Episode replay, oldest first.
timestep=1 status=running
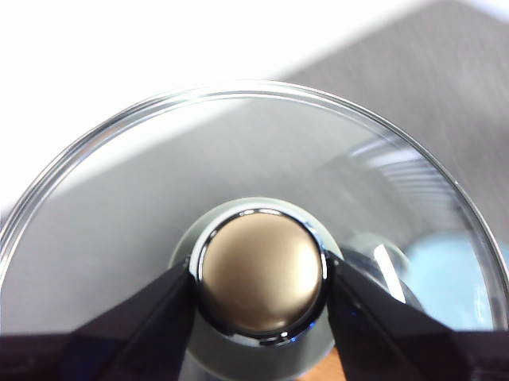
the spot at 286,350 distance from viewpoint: 11.4 centimeters
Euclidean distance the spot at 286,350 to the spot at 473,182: 61.1 centimeters
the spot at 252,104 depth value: 77.3 centimeters
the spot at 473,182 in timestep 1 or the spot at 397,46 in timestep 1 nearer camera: the spot at 473,182 in timestep 1
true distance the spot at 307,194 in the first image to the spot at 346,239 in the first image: 10.2 centimeters
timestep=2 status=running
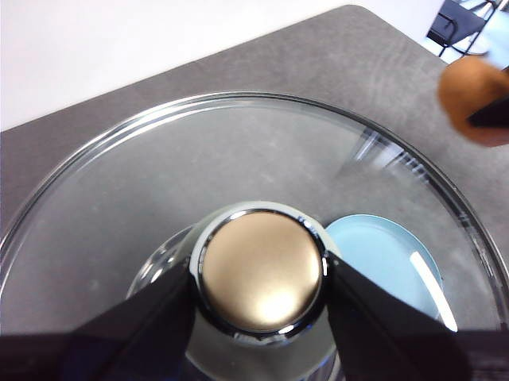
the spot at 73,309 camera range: 46.5 centimeters
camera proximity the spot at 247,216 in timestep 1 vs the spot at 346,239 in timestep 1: the spot at 247,216 in timestep 1
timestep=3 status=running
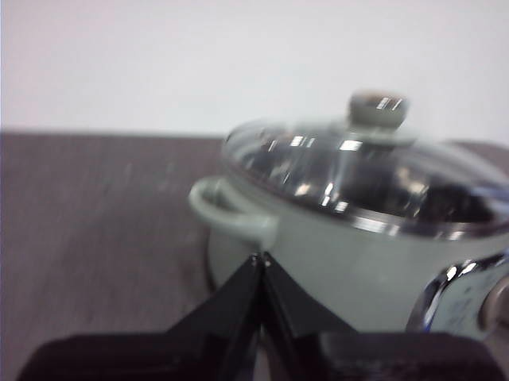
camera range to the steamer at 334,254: 22.0 centimeters
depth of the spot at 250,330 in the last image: 10.2 centimeters
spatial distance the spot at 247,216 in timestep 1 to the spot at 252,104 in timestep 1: 69.0 centimeters
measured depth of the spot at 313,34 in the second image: 93.0 centimeters
